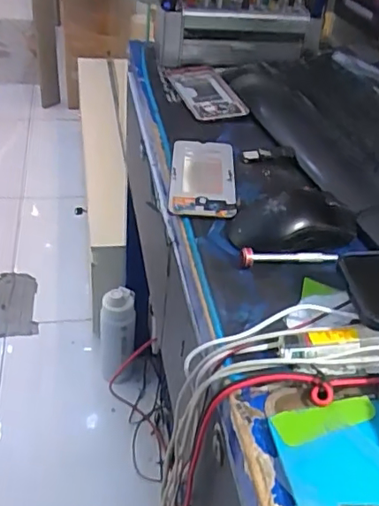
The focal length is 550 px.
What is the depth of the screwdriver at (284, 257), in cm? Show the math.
Opposite edges: (240, 257), (338, 257)
Real span parallel to the image plane: about 8.9 cm
Apparent span = 338 - 240 = 98 px
Distance from the camera = focal length * real span / apparent span = 550 * 8.9 / 98 = 49.9 cm
